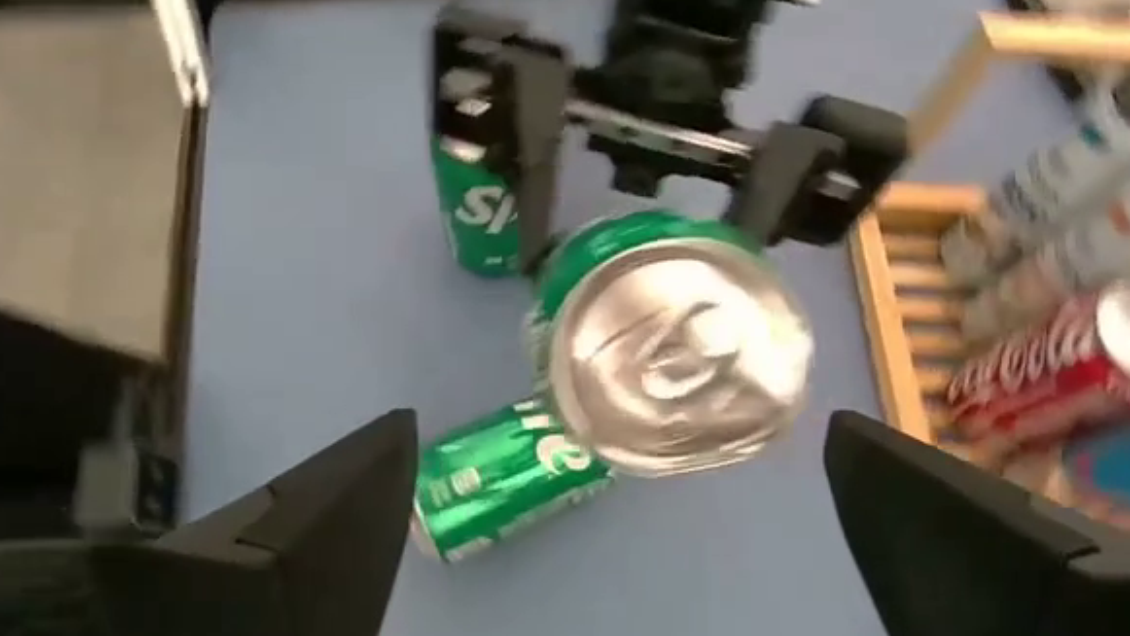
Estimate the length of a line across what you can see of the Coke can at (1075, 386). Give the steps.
Actual size ≈ 6.0 cm
Endpoints: (1055, 316), (1087, 424)
Apparent size = sqrt((1087 - 1055)^2 + (424 - 316)^2) = 113 px
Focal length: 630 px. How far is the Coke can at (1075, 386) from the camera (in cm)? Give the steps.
Depth = focal length * actual size / apparent size = 630 * 6.0 / 113 = 33.5 cm
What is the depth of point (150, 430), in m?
0.37
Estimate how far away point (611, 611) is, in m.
0.35
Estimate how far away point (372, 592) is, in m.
0.08
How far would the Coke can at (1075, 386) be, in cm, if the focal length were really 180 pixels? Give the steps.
Depth = focal length * actual size / apparent size = 180 * 6.0 / 113 = 9.6 cm
